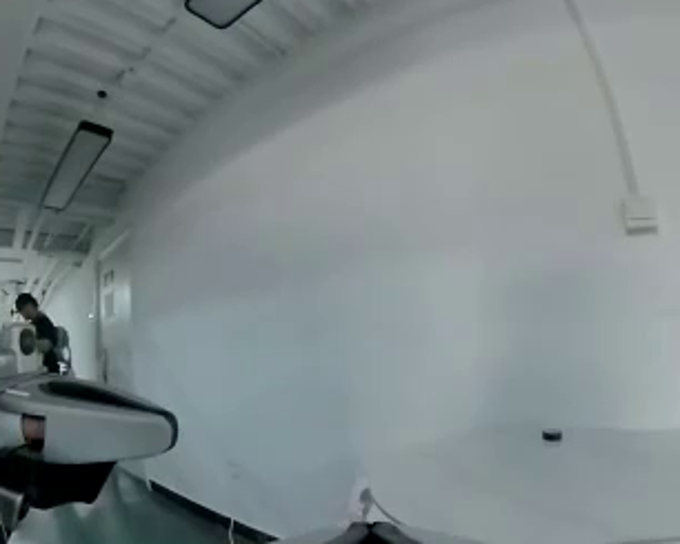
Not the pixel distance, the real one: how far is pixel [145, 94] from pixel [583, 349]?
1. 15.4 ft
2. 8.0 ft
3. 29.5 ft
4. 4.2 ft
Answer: 2.
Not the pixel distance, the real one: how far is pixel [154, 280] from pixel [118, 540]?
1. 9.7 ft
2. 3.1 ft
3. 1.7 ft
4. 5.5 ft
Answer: 4.
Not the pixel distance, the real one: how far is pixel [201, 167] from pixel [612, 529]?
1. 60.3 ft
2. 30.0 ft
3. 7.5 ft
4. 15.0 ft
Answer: 3.
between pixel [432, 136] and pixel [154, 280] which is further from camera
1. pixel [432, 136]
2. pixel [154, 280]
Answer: 2.
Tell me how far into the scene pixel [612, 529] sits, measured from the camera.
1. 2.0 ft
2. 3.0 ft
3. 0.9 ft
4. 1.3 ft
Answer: 3.
